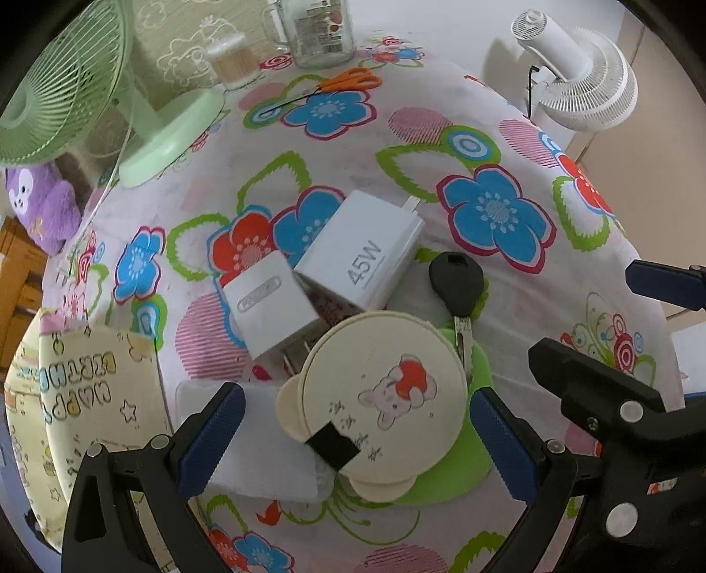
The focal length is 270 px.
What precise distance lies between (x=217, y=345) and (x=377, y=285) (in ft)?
0.34

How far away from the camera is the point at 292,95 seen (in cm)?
21.4

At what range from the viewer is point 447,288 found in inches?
5.33

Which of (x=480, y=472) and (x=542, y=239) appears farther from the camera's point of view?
(x=542, y=239)

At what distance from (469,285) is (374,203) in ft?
0.22

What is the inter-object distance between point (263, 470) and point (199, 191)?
0.711ft

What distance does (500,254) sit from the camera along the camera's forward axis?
0.470 ft

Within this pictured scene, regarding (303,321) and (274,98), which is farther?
(274,98)

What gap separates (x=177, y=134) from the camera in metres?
0.21

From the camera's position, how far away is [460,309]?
0.13 metres

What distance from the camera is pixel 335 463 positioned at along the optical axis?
0.09 metres

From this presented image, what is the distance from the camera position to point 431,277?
0.457 feet

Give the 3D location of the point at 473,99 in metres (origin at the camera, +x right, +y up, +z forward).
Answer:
(0.114, 0.201, 0.185)

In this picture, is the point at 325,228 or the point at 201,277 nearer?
the point at 325,228

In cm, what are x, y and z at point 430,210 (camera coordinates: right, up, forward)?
(4.7, 6.1, 15.6)

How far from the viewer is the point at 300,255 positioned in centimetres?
15.9

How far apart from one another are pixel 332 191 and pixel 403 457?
160 millimetres
